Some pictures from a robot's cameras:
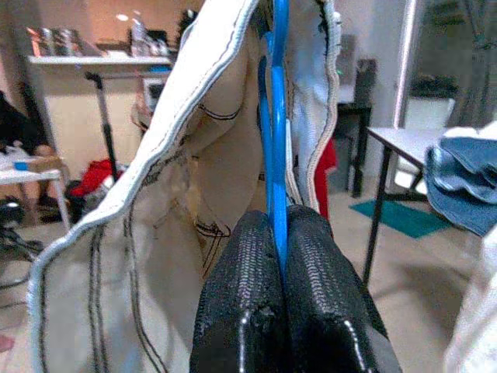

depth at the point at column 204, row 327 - 5.9 centimeters
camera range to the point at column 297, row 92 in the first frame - 12.6 centimeters
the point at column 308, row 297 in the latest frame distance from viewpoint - 6.1 centimeters
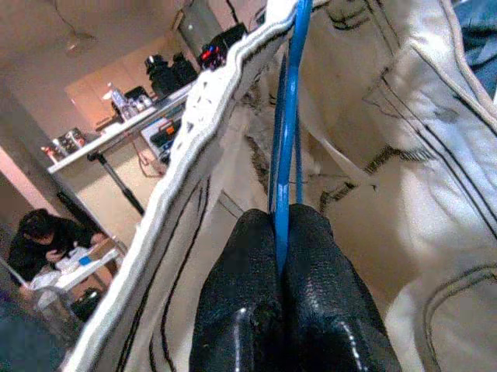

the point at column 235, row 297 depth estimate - 5.9 centimeters
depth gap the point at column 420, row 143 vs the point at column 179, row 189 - 5.7 centimeters
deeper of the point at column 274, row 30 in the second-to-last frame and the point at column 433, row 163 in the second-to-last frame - the point at column 433, row 163 in the second-to-last frame
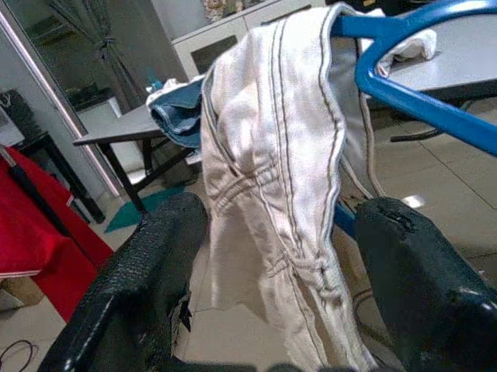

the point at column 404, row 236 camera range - 7.3 centimeters
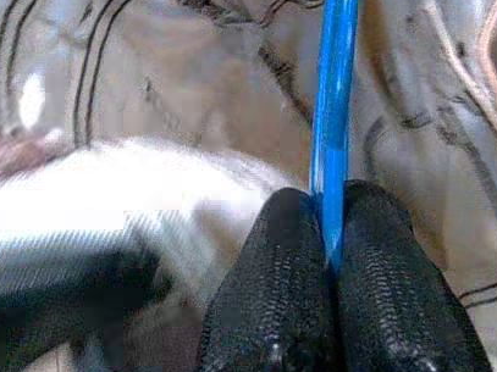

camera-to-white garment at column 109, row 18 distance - 17.3 centimeters
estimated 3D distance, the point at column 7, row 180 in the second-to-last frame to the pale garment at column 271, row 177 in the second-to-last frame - 79.5 centimeters
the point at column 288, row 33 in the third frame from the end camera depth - 8.6 centimeters
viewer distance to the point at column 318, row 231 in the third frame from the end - 7.4 centimeters
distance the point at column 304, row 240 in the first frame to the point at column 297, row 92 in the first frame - 7.4 centimeters
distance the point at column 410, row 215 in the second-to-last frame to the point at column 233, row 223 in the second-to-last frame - 12.3 centimeters
